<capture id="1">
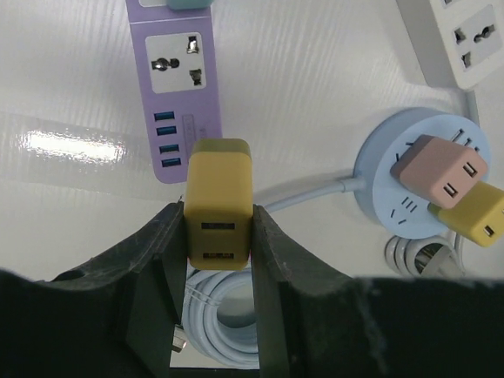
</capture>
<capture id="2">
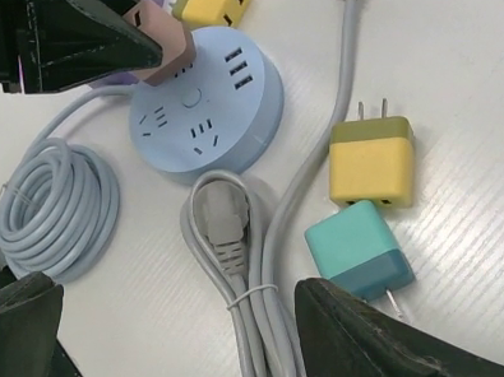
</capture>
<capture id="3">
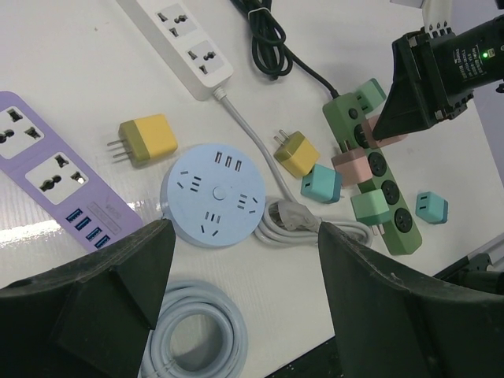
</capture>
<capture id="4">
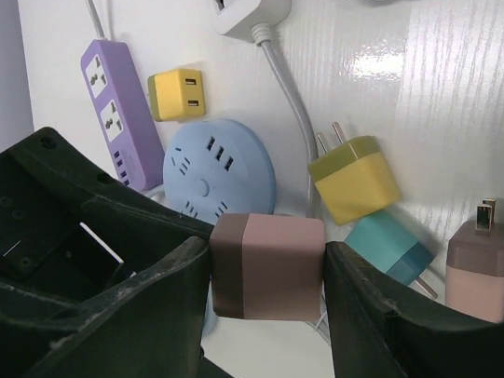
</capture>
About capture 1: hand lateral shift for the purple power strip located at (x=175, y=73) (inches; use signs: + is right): -1.2
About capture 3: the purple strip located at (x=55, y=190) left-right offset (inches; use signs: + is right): -6.3
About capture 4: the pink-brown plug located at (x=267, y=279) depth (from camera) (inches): 5.5
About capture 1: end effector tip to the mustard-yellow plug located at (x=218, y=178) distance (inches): 0.9
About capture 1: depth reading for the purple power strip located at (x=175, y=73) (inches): 8.3
